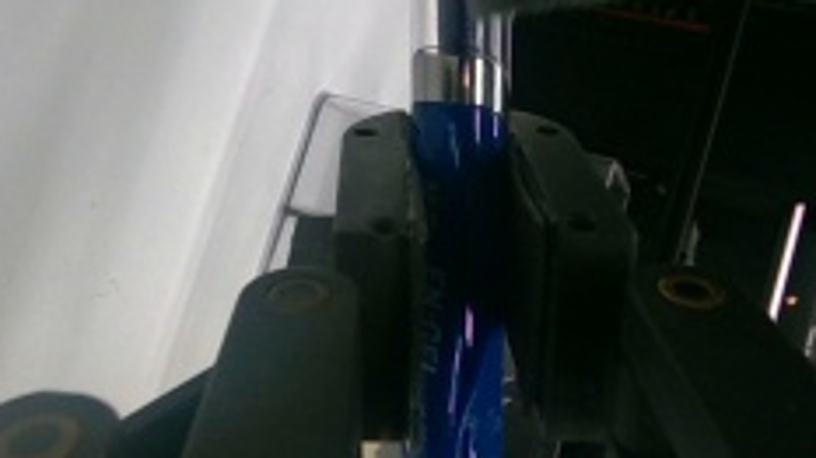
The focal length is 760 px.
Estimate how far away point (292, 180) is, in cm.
25.8
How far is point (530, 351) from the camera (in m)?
0.082
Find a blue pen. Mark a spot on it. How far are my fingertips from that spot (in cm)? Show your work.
Where the fingertips would meet: at (444, 176), depth ≈ 11.2 cm
Blue pen: at (460, 61), depth ≈ 9.1 cm
Forward = object depth − fingertip depth = 9.1 − 11.2 = -2.1 cm
Right of the fingertips ≈ 0.0 cm
Down from the fingertips ≈ -1.5 cm
Straight-line distance = √(forward² + right² + down²) = √((-2.1)² + 0.0² + (-1.5)²) = 2.6 cm
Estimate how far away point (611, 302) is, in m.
0.076
